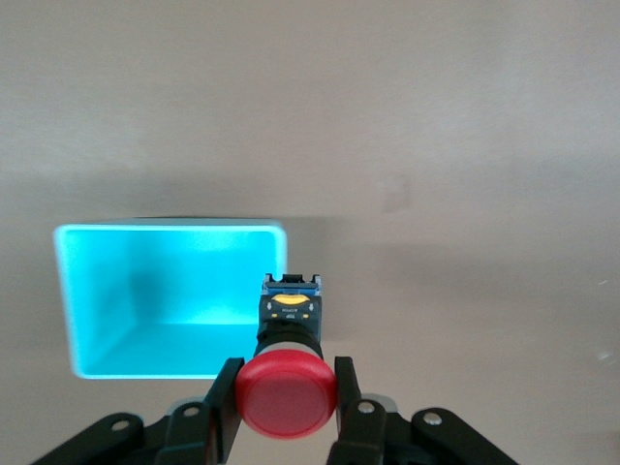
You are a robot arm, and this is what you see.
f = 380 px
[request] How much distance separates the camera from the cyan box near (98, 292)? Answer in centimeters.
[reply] 27.1 cm
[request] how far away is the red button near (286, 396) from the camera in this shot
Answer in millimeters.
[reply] 130 mm
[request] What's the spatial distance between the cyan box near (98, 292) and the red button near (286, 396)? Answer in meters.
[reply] 0.204 m
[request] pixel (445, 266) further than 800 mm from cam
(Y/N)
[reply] N
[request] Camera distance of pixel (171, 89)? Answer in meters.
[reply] 0.283 m
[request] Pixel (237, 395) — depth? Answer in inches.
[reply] 5.3 in
